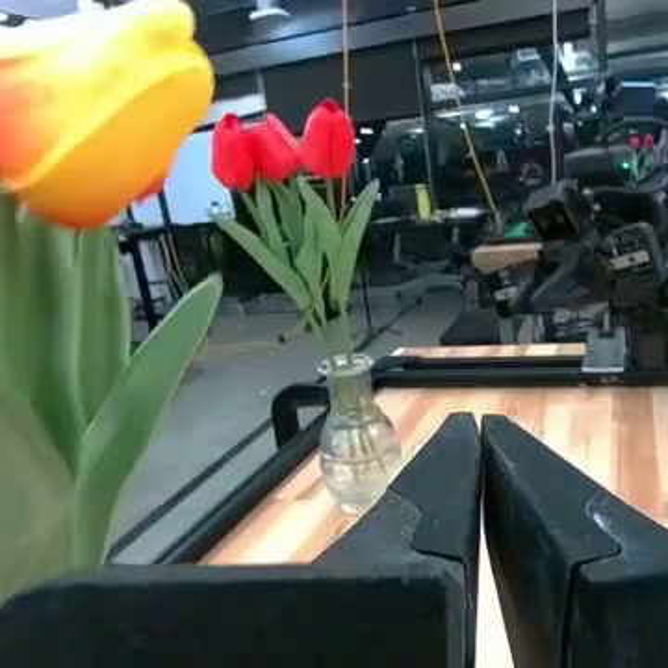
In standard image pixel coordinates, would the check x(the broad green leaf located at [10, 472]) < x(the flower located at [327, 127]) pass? yes
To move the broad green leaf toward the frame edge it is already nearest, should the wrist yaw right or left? right
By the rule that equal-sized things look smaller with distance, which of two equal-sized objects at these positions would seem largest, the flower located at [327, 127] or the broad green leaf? the broad green leaf
